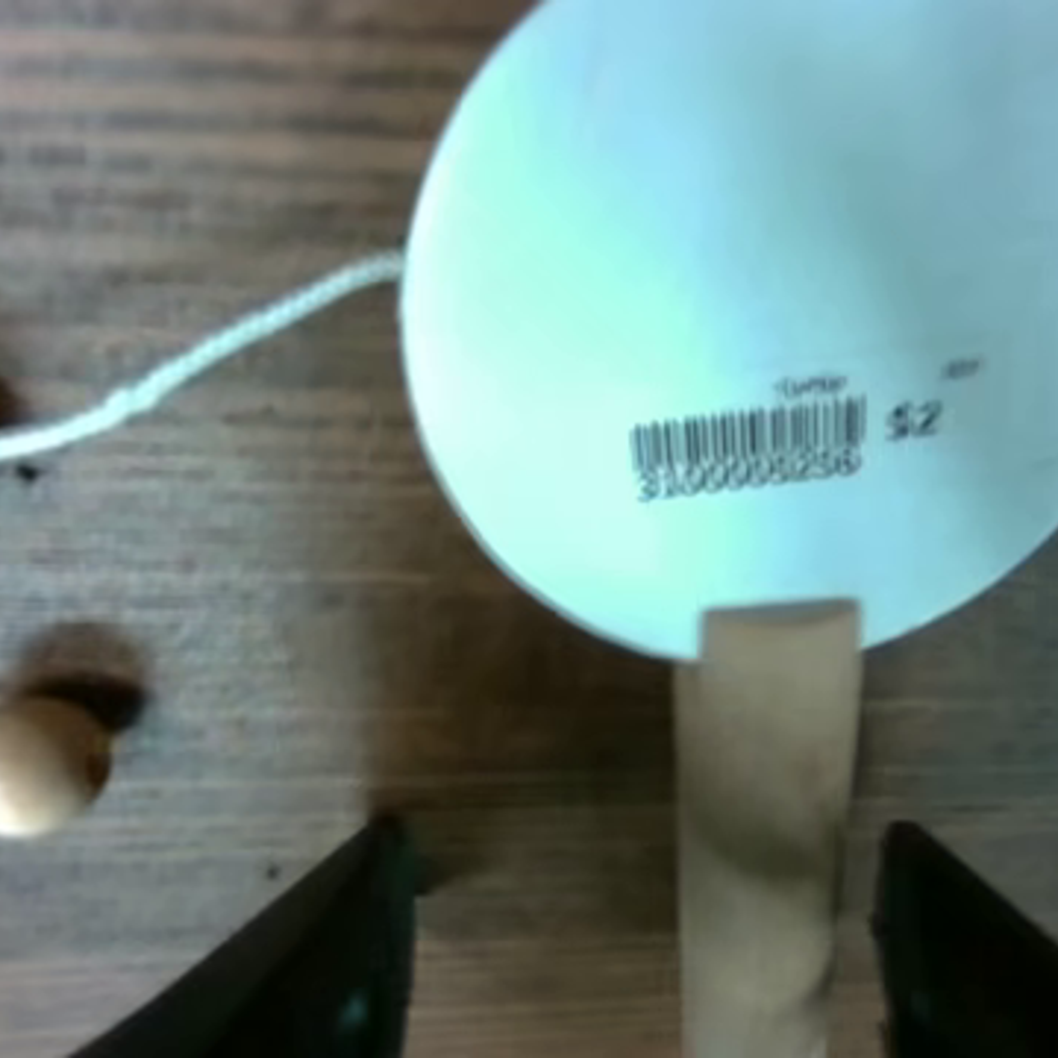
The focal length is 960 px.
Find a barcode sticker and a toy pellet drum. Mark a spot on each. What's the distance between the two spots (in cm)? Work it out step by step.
Barcode sticker: at (745, 451), depth ≈ 7.0 cm
Toy pellet drum: at (783, 239), depth ≈ 6.3 cm
Difference in the image plane ≈ 1.4 cm
Depth difference = 7.0 - 6.3 = 0.7 cm
Total distance = √(difference in the image plane² + depth difference²) = √(1.4² + 0.7²) = 1.6 cm
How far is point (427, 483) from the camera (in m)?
0.079
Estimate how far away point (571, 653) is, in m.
0.089
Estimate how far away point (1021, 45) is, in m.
0.059
